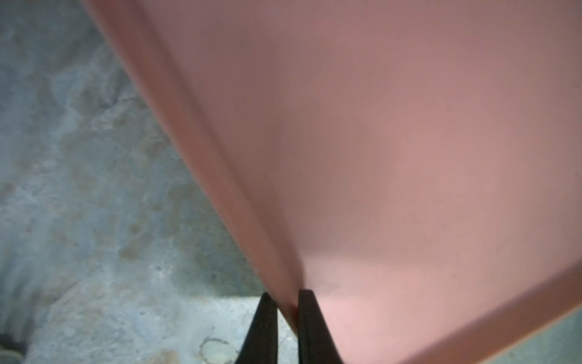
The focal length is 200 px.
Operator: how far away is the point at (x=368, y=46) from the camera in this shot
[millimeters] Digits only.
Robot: 82
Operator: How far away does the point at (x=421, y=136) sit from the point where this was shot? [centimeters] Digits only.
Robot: 9.2
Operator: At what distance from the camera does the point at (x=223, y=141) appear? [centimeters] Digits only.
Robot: 9.1
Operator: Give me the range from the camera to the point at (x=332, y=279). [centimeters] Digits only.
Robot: 10.4
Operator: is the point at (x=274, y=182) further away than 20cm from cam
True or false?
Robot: false
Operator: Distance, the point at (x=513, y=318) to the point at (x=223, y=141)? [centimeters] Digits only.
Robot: 18.6
